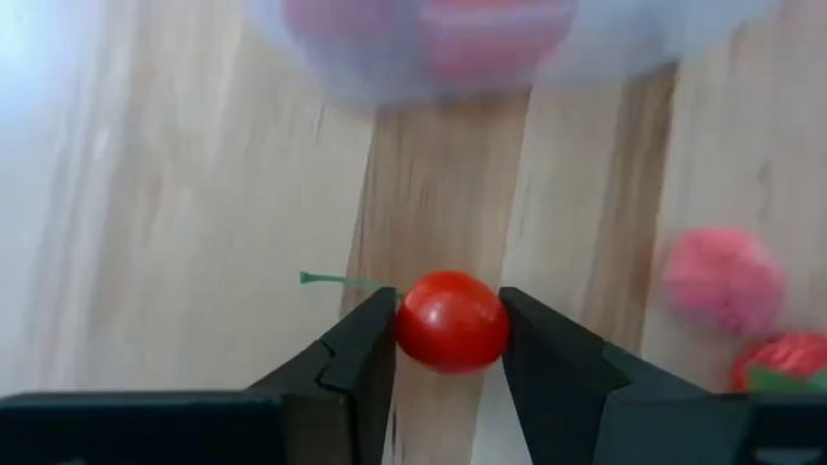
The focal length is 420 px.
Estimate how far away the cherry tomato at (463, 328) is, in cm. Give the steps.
True size: about 2.5 cm
Opposite edges: (405, 299), (504, 349)
Apparent size = sqrt((504 - 405)^2 + (349 - 299)^2) = 111 px
Depth = focal length * true size / apparent size = 420 * 2.5 / 111 = 9.5 cm
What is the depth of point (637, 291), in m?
0.119
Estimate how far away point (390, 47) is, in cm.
11.9
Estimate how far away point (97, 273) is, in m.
0.116
